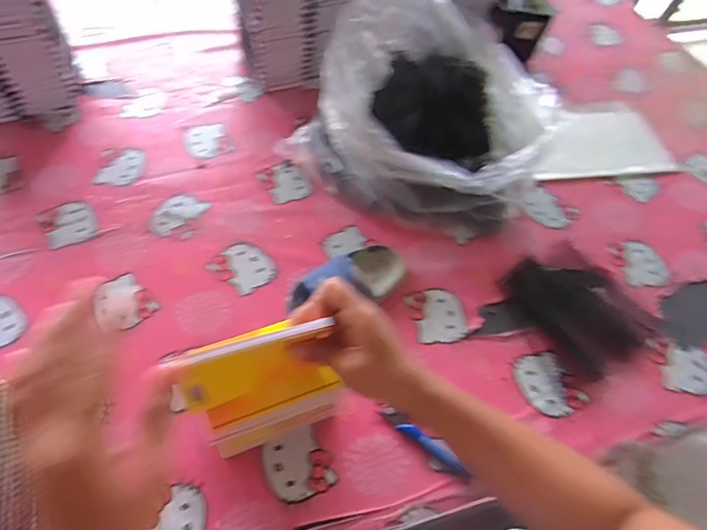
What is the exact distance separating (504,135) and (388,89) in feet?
0.615

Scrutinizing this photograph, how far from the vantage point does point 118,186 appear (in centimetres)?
63.3

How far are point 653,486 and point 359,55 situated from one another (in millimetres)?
1476

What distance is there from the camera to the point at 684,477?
135.2cm

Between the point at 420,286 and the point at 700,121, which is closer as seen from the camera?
the point at 420,286

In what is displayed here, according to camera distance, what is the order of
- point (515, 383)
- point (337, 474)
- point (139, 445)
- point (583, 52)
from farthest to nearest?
point (583, 52)
point (515, 383)
point (337, 474)
point (139, 445)

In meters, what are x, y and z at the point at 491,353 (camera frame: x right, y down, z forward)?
(0.171, 0.115, 0.582)

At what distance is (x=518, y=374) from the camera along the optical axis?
57.0cm

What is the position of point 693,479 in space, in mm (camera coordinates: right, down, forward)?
(940, 610, 1352)

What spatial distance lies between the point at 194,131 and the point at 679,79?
0.908 metres

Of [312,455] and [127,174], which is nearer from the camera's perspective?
[312,455]

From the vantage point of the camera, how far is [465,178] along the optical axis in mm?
630

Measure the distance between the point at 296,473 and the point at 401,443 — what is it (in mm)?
121

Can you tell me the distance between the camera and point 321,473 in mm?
461

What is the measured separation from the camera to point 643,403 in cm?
57.5

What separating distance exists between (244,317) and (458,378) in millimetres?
276

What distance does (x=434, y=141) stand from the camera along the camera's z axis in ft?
2.054

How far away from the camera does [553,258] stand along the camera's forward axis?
26.97 inches

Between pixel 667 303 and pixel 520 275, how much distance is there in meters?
0.198

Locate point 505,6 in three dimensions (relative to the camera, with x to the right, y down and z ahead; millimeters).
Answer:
(279, -488, 908)

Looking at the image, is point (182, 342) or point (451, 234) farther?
point (451, 234)

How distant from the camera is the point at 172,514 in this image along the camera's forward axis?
408 millimetres

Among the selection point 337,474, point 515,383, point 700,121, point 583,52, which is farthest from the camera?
point 583,52
